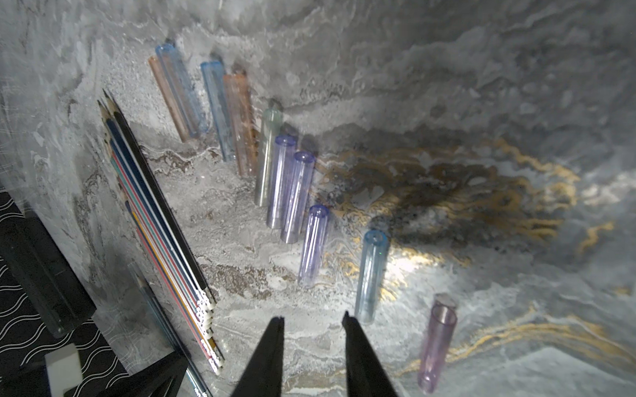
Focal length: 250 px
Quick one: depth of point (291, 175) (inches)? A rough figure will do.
5in
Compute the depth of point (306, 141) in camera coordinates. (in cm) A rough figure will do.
12cm
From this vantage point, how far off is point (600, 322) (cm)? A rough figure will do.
8cm
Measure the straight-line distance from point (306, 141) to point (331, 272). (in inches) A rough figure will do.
3in
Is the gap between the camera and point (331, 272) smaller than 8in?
yes
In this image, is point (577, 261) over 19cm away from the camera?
no
